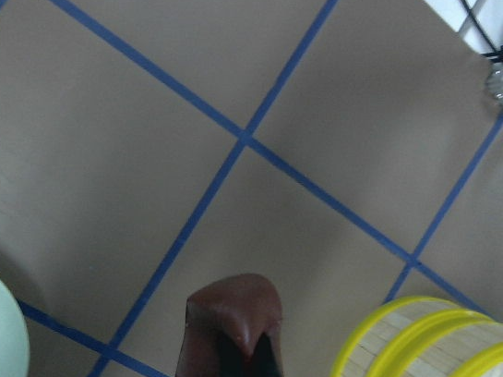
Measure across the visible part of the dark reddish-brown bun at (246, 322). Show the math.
Real size ≈ 3.9 cm
Opposite edges: (183, 338), (281, 314)
Apparent size = √((281 − 183)² + (338 − 314)²) = 101 px
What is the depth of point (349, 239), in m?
0.473
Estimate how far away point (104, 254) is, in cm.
39.5
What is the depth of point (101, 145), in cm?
38.7
